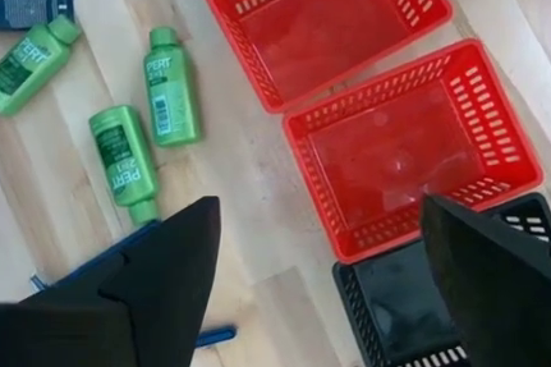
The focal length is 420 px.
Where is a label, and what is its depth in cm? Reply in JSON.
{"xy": [120, 164], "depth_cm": 33.4}
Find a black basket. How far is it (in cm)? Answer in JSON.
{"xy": [408, 339], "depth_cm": 32.9}
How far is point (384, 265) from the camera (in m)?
0.336
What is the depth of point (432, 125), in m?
0.343
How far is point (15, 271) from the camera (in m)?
0.357
